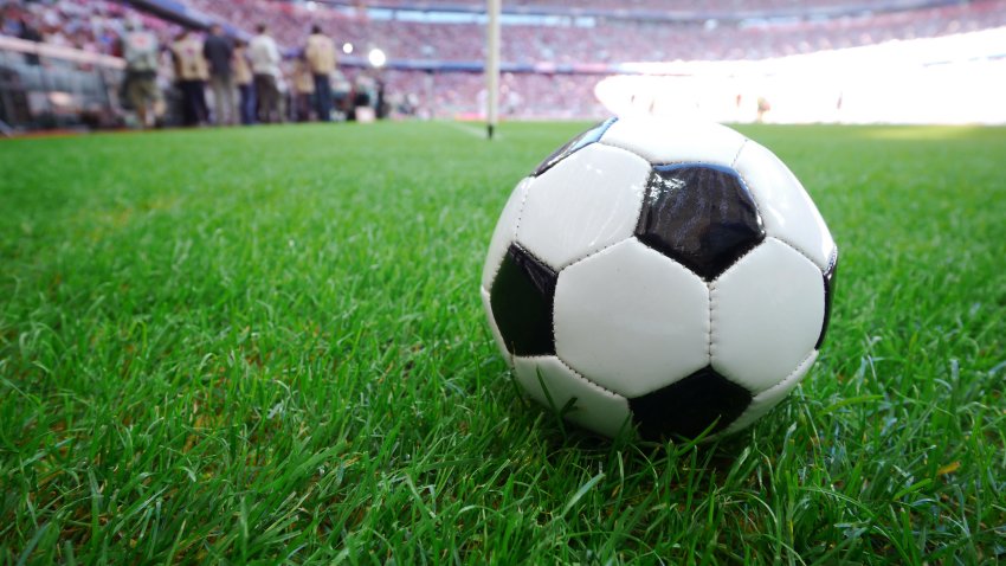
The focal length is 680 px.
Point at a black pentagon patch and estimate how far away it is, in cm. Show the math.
Position in the image: (700, 217)
Endpoints: (646, 193), (758, 243)
Size in pixels = √((758 - 646)² + (243 - 193)²) = 123 px
Actual size ≈ 7.2 cm
Depth = focal length × actual size / size in pixels = 680 × 7.2 / 123 = 39.8 cm
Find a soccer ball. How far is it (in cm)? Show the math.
Position in the image: (659, 278)
Endpoints: (482, 282), (833, 275)
Size in pixels = √((833 - 482)² + (282 - 275)²) = 351 px
Actual size ≈ 21.3 cm
Depth = focal length × actual size / size in pixels = 680 × 21.3 / 351 = 41.3 cm
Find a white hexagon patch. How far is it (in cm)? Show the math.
Position in the image: (631, 319)
Endpoints: (555, 294), (708, 345)
Size in pixels = √((708 - 555)² + (345 - 294)²) = 161 px
Actual size ≈ 9.4 cm
Depth = focal length × actual size / size in pixels = 680 × 9.4 / 161 = 39.7 cm
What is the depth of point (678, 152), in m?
0.428
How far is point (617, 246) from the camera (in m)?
0.402
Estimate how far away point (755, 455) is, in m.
0.435
